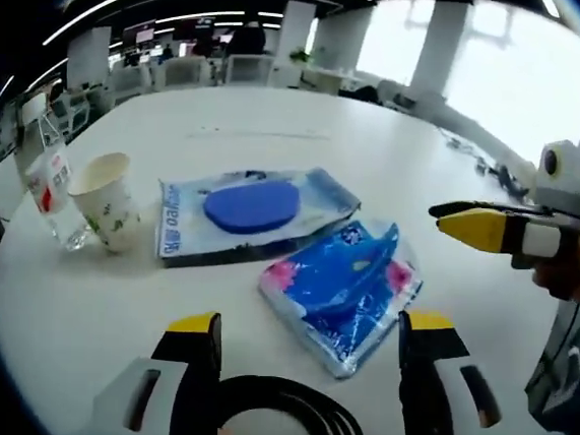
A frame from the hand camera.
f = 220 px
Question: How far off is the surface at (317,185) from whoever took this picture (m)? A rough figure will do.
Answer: It's about 0.27m away.

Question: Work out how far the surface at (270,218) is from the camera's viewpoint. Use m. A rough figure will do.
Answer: It's roughly 0.22m from the lens.

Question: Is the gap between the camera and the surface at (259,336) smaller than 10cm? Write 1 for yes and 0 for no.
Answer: 0

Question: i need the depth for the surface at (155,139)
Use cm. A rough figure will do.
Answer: 35cm from the camera.

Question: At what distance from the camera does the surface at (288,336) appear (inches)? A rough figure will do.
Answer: The depth is 6in.

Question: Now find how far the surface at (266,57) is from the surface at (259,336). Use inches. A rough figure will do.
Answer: About 86in apart.

